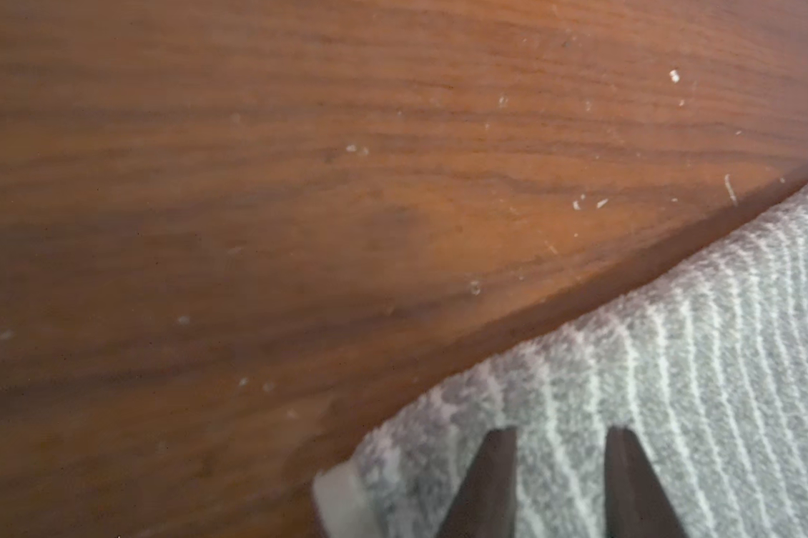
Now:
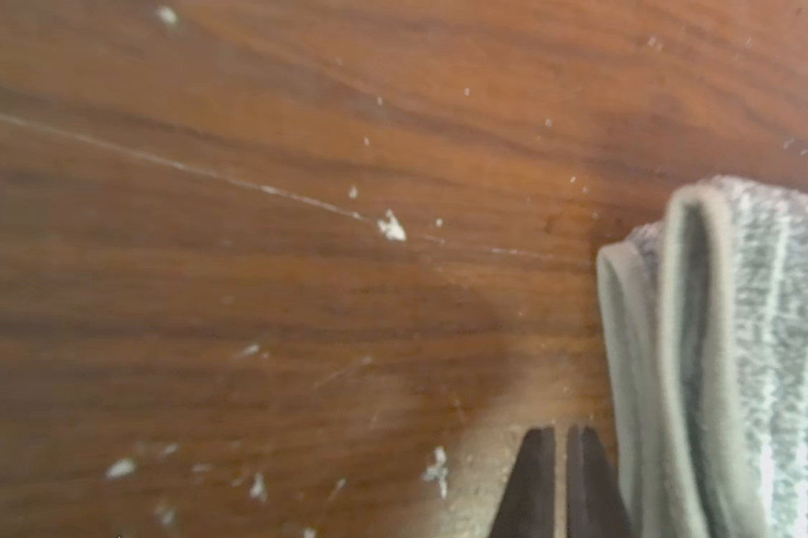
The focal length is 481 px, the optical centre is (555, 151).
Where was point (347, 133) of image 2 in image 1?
out of view
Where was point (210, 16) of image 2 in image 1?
out of view
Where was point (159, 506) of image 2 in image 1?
out of view
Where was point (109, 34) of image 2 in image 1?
out of view
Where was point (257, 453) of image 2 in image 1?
out of view
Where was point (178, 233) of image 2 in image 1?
out of view
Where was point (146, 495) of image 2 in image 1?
out of view
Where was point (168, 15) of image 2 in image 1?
out of view
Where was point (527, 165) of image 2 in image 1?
[151, 397]
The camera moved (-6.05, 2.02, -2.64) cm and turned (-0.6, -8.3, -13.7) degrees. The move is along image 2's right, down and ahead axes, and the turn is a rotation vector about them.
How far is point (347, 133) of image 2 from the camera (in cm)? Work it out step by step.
In image 1: out of view, so can't triangulate
Depth by eye ≈ 10.4 cm
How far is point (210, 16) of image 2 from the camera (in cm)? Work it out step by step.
In image 1: out of view, so can't triangulate
Depth by eye ≈ 9.5 cm
